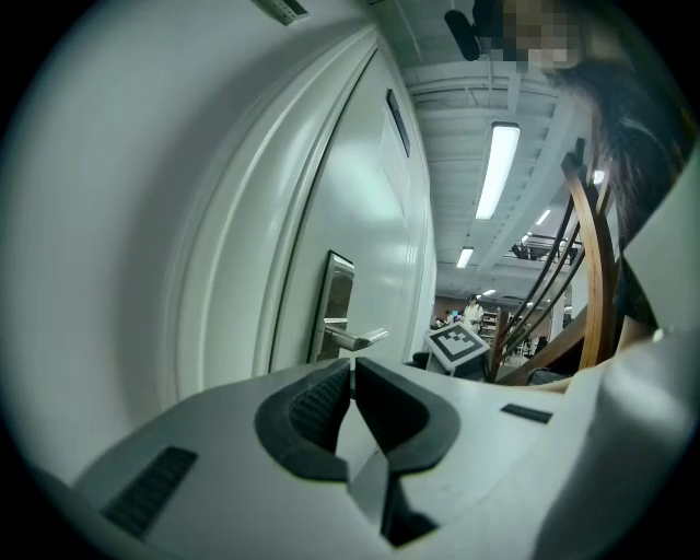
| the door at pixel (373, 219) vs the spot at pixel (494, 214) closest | the door at pixel (373, 219) |
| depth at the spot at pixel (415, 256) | 87.0 cm |
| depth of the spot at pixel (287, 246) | 17.9 cm |
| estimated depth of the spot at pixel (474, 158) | 116.2 cm |
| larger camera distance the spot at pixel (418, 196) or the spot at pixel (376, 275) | the spot at pixel (418, 196) |
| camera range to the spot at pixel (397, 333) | 71.8 cm |
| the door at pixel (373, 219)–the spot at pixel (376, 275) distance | 14.0 cm |
